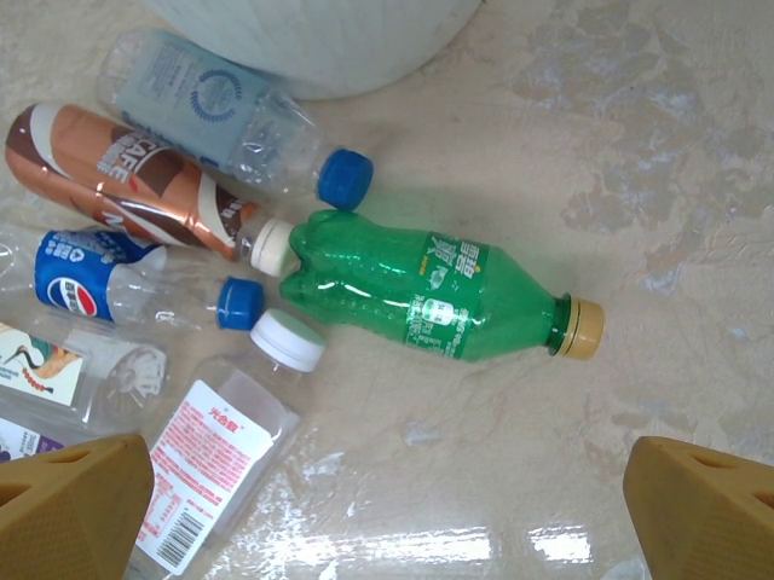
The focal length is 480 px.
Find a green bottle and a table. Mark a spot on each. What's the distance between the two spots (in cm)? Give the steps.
Green bottle: pixel (423, 297), depth ≈ 22.3 cm
Table: pixel (677, 183), depth ≈ 26.6 cm
Gap across the image ≈ 16.0 cm
Depth gap = 26.6 - 22.3 = 4.3 cm
Straight-line distance = √(gap across the image² + depth gap²) = √(16.0² + 4.3²) = 16.6 cm
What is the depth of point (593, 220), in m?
0.272
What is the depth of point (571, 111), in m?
0.277
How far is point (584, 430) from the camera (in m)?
0.267
